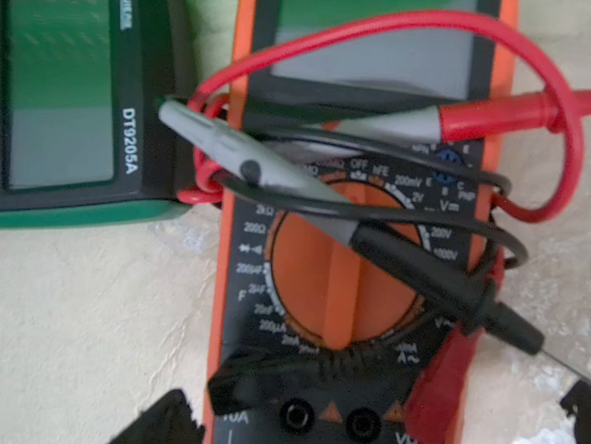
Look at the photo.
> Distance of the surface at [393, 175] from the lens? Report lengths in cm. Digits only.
10.7
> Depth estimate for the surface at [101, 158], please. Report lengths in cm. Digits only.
15.0
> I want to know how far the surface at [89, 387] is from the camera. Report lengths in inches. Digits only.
6.9
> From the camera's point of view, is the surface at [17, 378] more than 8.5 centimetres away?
yep
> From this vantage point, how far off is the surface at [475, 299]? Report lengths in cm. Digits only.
8.1
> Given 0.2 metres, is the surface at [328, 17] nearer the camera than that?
yep
